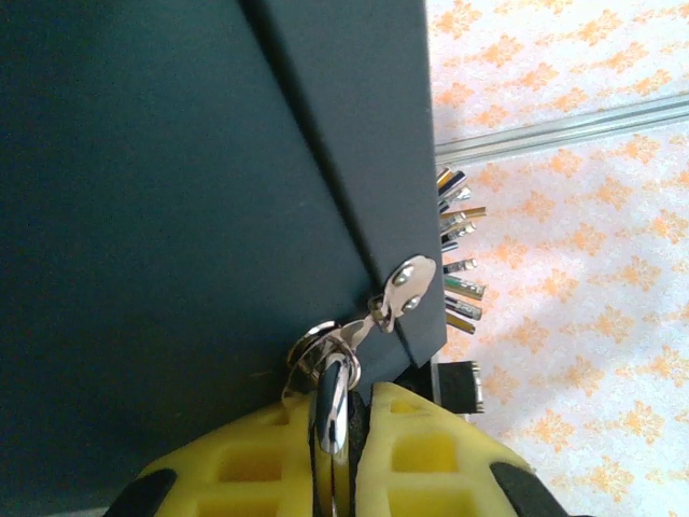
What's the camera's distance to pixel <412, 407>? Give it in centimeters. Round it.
8cm.
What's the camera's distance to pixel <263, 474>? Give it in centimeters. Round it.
7cm.
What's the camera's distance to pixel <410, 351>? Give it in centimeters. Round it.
13cm.
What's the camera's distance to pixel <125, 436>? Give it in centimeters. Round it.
7cm.
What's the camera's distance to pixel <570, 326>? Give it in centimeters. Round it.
67cm.
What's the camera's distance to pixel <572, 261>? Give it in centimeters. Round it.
69cm.
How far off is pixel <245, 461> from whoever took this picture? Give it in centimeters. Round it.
7cm.
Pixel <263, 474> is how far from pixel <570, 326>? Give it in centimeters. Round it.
71cm.
